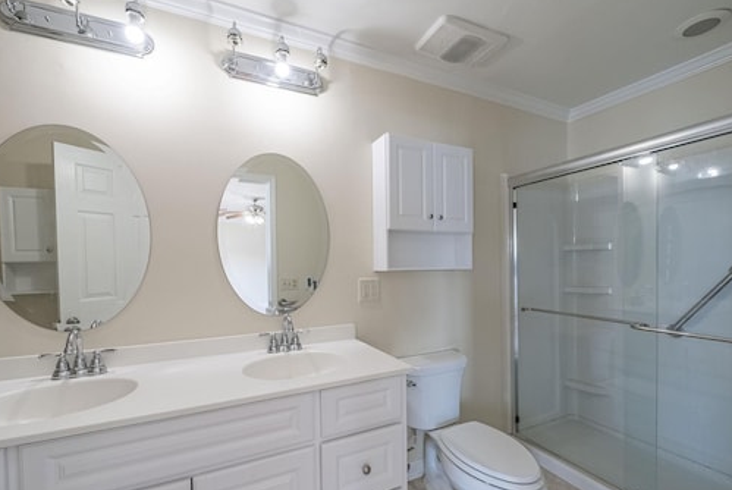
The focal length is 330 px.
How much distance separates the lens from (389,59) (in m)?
1.89

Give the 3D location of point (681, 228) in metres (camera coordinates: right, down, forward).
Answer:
(1.73, -0.08, 1.88)

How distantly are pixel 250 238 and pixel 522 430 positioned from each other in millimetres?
2109

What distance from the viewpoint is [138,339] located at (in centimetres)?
129

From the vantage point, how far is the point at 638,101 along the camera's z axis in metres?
2.25

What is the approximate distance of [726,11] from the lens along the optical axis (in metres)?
1.61

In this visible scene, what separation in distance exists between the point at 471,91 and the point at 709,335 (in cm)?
185

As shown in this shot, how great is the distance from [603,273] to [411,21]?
188 centimetres

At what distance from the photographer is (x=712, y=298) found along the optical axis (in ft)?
5.67

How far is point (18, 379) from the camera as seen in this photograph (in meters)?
1.11

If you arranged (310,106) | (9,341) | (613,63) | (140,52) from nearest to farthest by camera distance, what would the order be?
(9,341) < (140,52) < (310,106) < (613,63)

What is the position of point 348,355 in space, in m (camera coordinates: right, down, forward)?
(-0.08, 0.50, 1.44)

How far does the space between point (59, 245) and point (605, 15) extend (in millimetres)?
2497

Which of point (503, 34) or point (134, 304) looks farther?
point (503, 34)

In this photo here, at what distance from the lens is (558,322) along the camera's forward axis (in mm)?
2318

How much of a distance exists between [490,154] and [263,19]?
1.49 meters

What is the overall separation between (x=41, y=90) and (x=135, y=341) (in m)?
0.98

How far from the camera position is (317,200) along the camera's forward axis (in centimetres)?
169

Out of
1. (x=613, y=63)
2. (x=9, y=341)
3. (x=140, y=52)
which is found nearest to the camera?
(x=9, y=341)

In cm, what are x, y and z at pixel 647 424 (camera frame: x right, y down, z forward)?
(163, 105, 188)

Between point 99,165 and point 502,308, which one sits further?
point 502,308

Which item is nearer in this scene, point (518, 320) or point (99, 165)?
point (99, 165)

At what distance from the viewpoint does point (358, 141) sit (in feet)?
5.94
